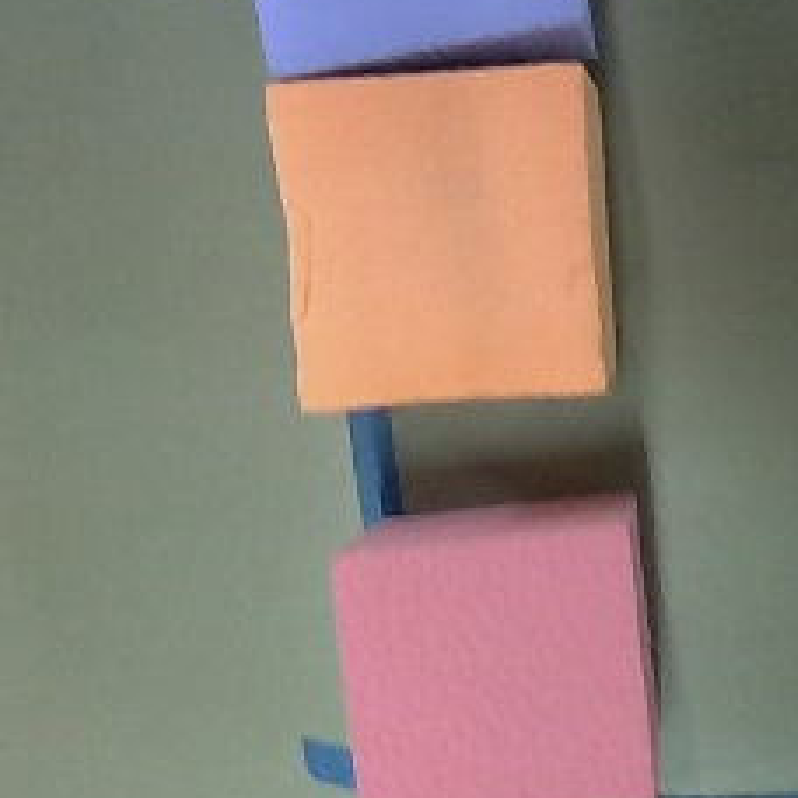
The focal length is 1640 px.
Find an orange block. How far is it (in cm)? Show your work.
Location: (442, 194)
Opposite edges: (430, 75), (454, 400)
Span in pixels = √((454 − 430)² + (400 − 75)²) = 326 px
Real span ≈ 5.9 cm
Distance = focal length × real span ÷ span in pixels = 1640 × 5.9 ÷ 326 = 29.7 cm
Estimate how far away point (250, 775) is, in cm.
38.8
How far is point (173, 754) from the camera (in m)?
0.388
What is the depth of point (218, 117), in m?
0.360
